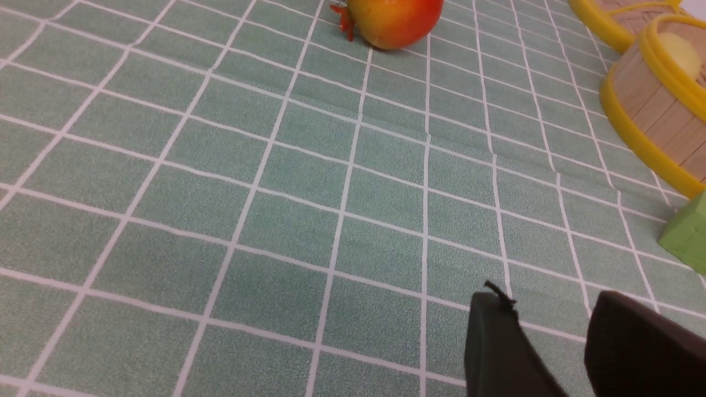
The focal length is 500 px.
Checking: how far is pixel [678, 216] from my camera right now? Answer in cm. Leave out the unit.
34.8

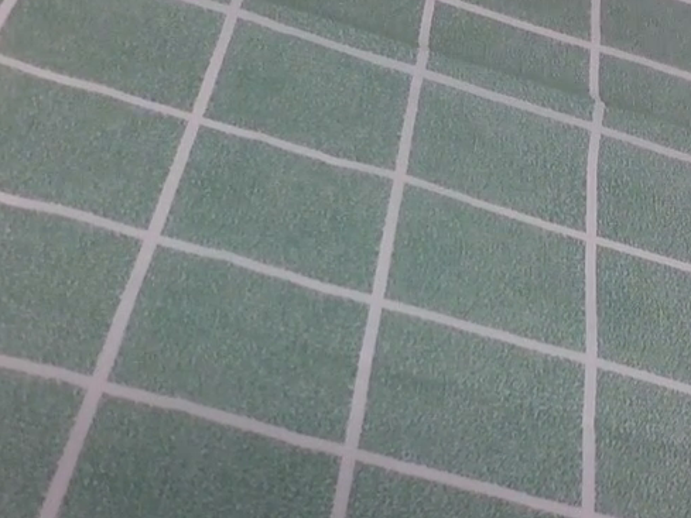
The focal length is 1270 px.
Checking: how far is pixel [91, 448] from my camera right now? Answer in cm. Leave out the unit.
22.9

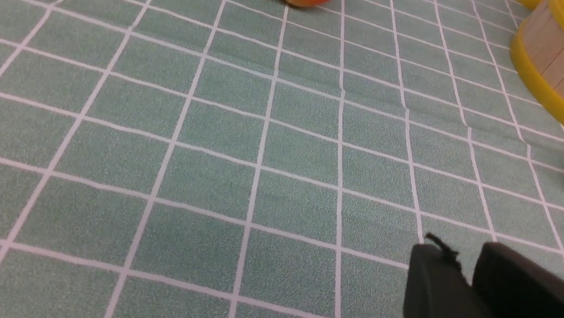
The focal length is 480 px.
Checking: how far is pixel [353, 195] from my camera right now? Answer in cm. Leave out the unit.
28.0

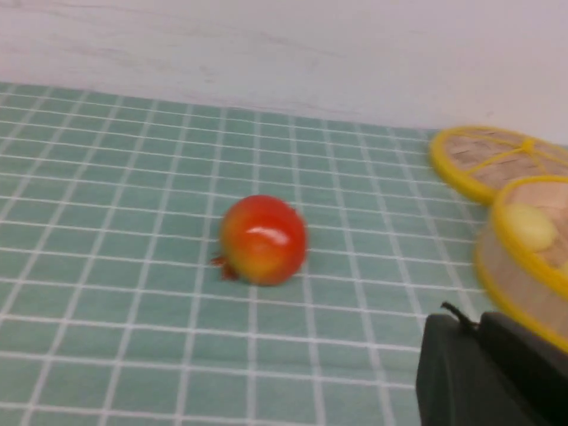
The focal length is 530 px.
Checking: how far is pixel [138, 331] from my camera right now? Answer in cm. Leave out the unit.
41.1

